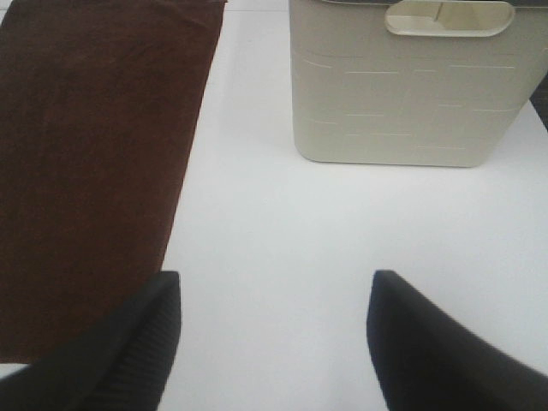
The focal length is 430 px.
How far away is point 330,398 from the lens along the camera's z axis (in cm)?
32.8

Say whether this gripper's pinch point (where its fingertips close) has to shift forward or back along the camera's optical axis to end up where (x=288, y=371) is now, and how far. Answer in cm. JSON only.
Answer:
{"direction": "forward", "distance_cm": 21.9}

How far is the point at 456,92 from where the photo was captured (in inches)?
14.73

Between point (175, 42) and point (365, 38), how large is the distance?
359 millimetres

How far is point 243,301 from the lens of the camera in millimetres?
375

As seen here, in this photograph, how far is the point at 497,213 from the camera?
1.424ft

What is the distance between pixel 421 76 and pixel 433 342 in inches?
12.67

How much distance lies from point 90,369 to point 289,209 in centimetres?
36.9

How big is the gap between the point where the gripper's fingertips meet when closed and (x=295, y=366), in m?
0.25

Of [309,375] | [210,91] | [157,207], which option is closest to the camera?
[309,375]

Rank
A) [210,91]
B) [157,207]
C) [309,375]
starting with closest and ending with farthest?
[309,375] < [157,207] < [210,91]

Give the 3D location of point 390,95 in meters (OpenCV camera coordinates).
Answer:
(0.103, -0.085, 0.383)

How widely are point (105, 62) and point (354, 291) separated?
44.2cm

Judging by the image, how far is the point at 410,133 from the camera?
42.3 cm

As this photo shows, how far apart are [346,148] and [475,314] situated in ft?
0.64

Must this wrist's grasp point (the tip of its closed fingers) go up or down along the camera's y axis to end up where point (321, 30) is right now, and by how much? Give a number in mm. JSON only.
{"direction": "up", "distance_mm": 156}

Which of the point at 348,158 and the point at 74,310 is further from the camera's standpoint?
the point at 348,158

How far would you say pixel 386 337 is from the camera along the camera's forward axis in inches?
4.14

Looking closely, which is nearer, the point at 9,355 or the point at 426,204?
the point at 9,355

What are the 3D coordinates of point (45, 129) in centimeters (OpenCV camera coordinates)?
(-26.5, -7.1, 50.1)

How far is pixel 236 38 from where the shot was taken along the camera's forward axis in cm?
62.5

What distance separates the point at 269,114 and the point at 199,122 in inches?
3.33

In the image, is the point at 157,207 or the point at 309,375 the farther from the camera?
the point at 157,207

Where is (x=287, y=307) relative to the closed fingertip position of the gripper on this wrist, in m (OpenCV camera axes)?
(0.011, 0.070, 0.252)

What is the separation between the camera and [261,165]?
18.65 inches

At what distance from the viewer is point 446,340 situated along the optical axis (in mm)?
82

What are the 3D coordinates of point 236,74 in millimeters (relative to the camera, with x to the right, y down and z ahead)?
(-50, -156, 573)
